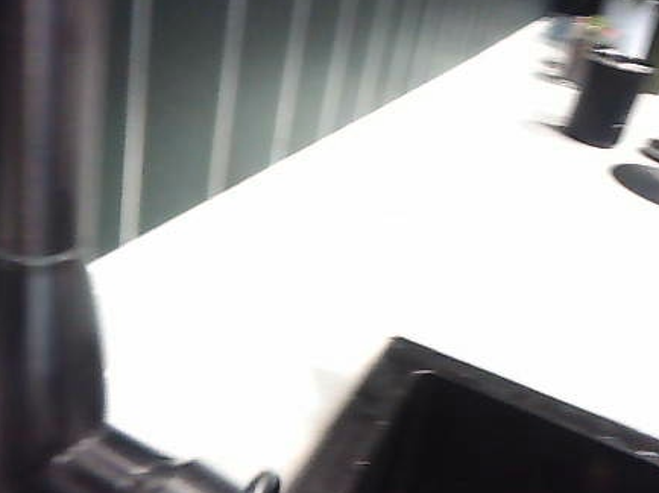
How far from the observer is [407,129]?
66.5 centimetres

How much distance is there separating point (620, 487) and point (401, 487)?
0.402ft

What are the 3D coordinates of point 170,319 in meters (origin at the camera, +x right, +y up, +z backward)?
(-0.088, -0.040, -0.387)

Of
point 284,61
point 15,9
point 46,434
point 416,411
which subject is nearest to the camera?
point 15,9

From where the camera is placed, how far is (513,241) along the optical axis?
0.568 metres

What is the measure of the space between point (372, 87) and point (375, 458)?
1.181ft

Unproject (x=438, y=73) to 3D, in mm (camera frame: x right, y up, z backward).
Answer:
(127, 202, -801)

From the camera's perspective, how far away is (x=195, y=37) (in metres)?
0.332

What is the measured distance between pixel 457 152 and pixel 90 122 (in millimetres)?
640

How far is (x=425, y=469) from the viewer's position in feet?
1.320

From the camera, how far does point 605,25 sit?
1.237 meters

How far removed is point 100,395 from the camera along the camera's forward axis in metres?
0.183

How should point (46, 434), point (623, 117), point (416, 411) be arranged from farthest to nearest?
point (623, 117), point (416, 411), point (46, 434)

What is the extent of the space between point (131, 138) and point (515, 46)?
1114mm

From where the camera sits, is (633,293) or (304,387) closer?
(304,387)

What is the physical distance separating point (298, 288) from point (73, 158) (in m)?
0.300

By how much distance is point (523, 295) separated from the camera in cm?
48.9

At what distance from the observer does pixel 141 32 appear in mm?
297

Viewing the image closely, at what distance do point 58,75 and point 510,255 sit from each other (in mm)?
454

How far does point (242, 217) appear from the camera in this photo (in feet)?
1.381

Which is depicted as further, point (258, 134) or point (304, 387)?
point (258, 134)

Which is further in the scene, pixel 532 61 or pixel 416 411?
pixel 532 61

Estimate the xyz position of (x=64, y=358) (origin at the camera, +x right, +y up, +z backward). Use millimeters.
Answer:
(-62, -27, -167)
